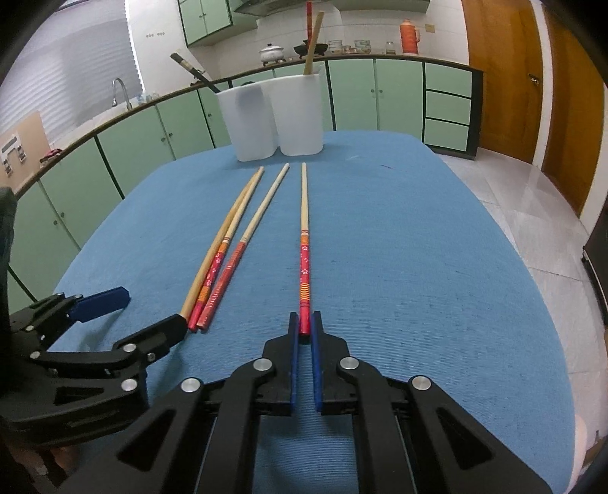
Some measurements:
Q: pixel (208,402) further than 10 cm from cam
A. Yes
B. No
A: B
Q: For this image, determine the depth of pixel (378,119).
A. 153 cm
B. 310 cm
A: A
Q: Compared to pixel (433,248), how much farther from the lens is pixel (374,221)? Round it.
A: 3 cm
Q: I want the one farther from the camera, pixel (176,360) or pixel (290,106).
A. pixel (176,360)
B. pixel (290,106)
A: B
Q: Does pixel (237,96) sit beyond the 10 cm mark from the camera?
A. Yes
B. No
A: A
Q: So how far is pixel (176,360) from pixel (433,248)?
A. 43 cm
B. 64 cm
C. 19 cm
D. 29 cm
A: C
